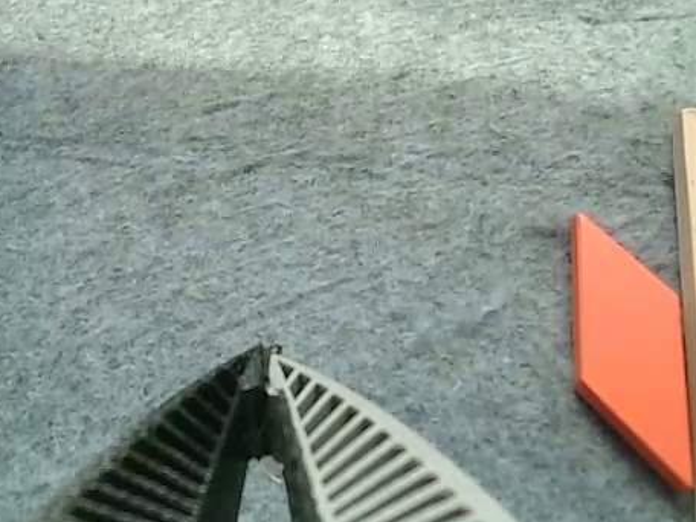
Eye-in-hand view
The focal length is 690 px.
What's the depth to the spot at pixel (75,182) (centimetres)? 21.5 cm.
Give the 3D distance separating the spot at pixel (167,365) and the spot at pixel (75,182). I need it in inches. 2.7 in.
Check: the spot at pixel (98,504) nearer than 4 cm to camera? No.
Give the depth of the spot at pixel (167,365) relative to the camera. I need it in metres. 0.189 m.
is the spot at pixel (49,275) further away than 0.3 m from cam No.
